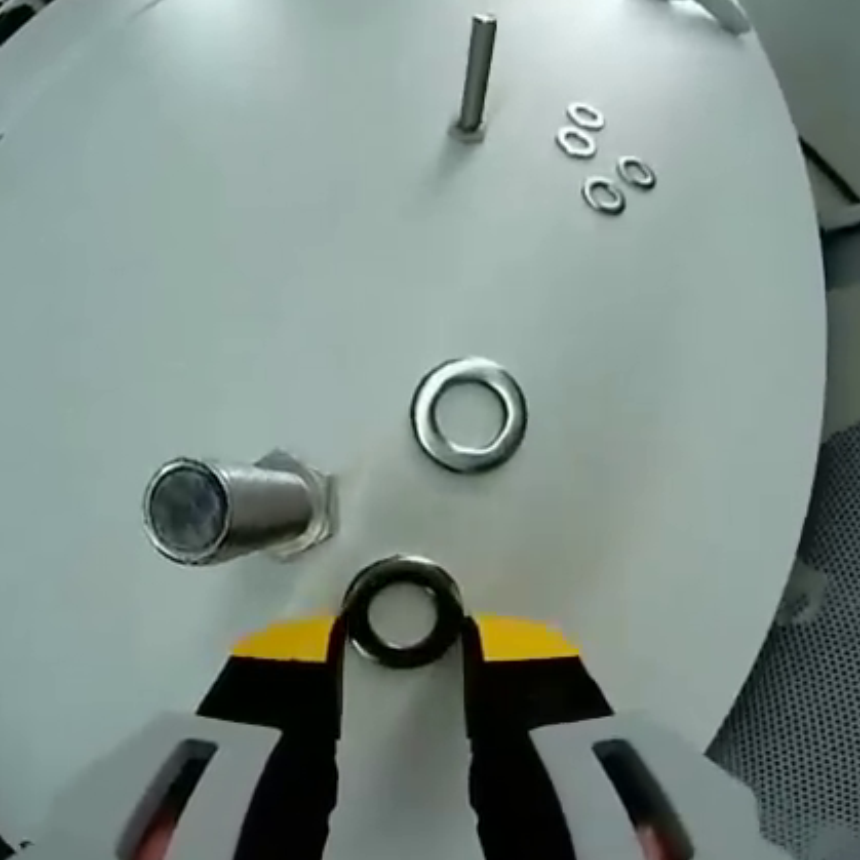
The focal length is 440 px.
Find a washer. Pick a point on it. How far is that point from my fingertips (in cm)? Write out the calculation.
Where the fingertips would meet: at (389, 594), depth: about 12.4 cm
Washer: at (481, 372), depth: about 13.4 cm
Forward = object depth - fingertip depth = 13.4 - 12.4 = 1.0 cm
Right of the fingertips: about 2.9 cm
Down from the fingertips: about -6.7 cm
Straight-line distance = sqrt(forward^2 + right^2 + down^2) = sqrt(1.0^2 + 2.9^2 + (-6.7)^2) = 7.4 cm
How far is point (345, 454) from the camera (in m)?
0.131
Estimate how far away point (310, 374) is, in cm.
13.5
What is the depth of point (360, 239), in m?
0.144
